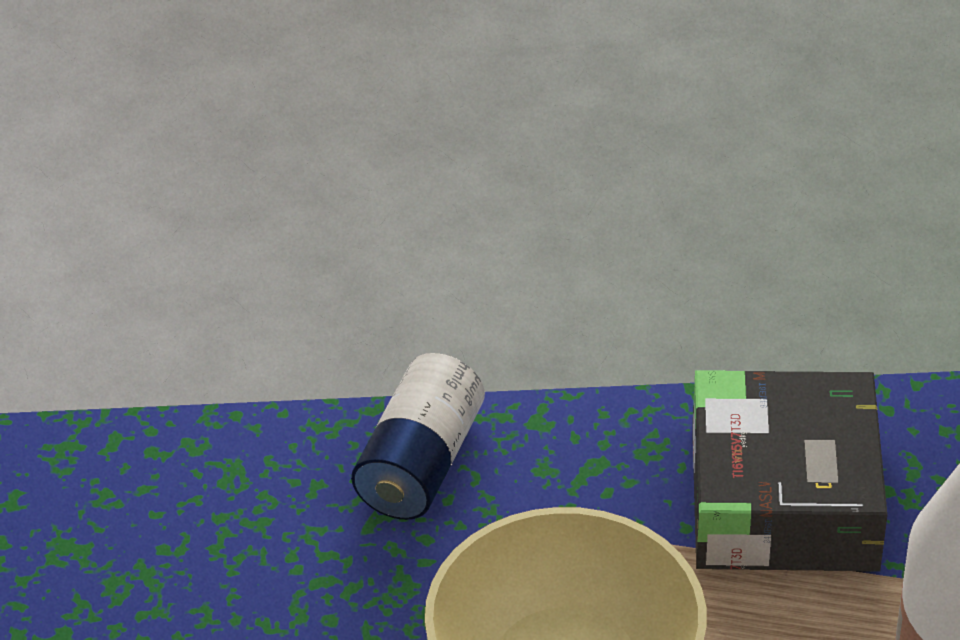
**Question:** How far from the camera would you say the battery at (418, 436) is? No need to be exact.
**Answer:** approx. 103 cm

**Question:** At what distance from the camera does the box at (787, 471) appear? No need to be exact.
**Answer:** approx. 101 cm

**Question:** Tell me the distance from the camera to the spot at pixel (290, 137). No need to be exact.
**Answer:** approx. 247 cm

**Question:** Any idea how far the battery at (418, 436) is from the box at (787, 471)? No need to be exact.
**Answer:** approx. 14 cm

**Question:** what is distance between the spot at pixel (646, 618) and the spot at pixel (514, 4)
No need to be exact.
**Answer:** approx. 167 cm

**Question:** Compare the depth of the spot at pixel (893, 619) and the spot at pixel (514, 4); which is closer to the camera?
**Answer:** the spot at pixel (893, 619)

